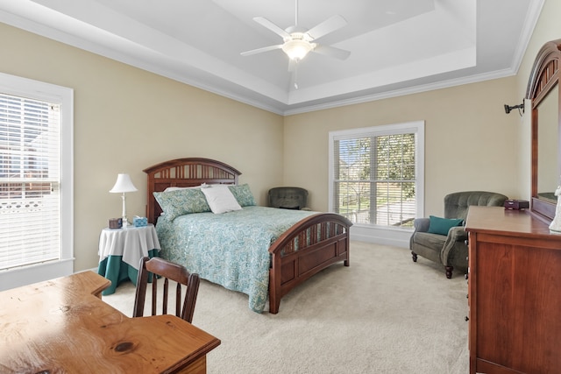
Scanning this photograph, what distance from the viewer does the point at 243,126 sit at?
17.6 feet

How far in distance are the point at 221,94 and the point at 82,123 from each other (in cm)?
229

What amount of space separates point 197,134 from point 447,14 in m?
3.91

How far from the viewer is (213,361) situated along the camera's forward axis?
1.82 m

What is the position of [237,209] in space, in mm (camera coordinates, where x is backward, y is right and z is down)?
(-4043, -630, 337)

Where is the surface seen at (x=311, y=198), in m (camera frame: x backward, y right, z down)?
(-5.95, 0.68, 0.25)

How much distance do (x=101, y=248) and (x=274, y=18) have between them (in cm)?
357

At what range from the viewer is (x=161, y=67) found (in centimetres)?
391

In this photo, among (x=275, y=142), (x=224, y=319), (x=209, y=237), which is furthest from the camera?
(x=275, y=142)

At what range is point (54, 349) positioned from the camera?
0.77 metres

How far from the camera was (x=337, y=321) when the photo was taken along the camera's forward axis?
2.34m

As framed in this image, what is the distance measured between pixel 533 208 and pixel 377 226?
294 cm

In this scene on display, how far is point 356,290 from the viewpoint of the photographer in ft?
9.81

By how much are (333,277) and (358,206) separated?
7.63ft

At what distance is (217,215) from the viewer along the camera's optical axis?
3.52m

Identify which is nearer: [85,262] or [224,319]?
[224,319]

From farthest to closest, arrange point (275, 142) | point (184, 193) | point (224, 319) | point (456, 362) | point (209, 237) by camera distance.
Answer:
point (275, 142)
point (184, 193)
point (209, 237)
point (224, 319)
point (456, 362)

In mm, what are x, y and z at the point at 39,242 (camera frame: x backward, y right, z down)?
(-2949, -2599, 597)

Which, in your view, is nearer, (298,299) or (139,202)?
(298,299)

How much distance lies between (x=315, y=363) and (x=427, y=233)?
2.75m

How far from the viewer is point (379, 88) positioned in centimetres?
474

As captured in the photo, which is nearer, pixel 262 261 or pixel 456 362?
pixel 456 362

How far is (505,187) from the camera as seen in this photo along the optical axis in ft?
13.1
